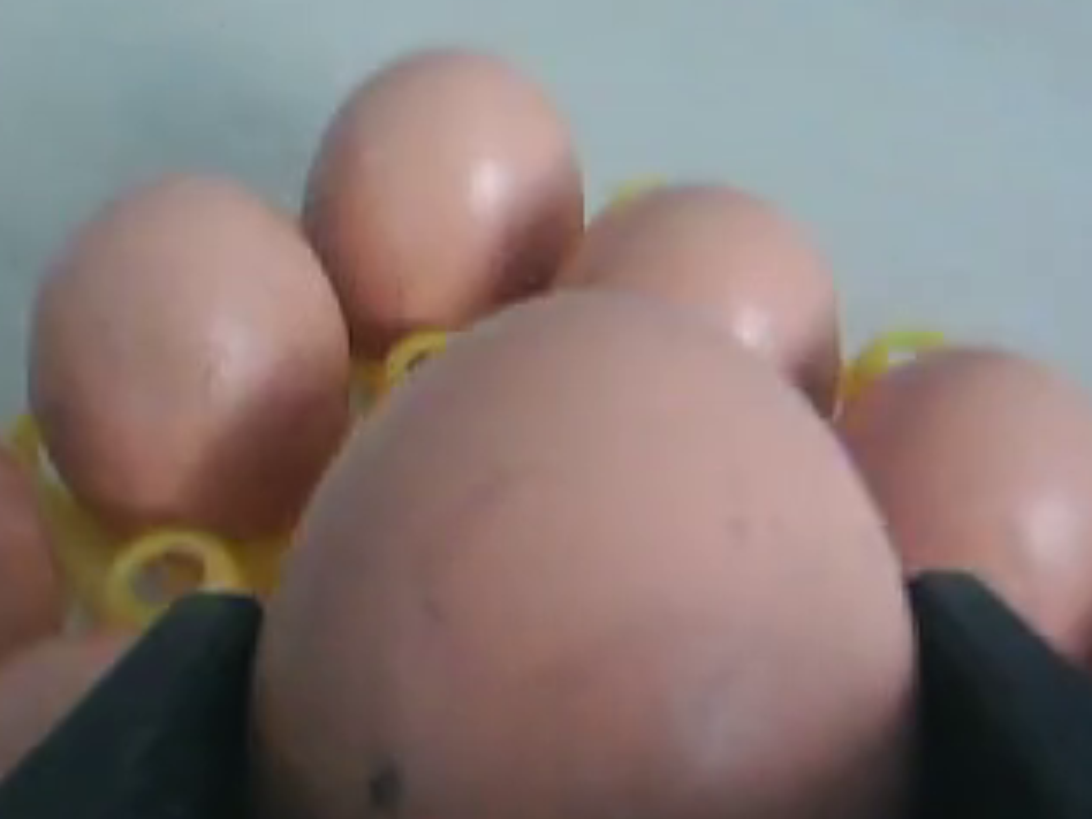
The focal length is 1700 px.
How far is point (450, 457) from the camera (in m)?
0.099
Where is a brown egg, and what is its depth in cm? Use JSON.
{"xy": [582, 710], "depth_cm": 9.0}
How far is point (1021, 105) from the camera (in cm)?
34.7
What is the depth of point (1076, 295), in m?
0.309
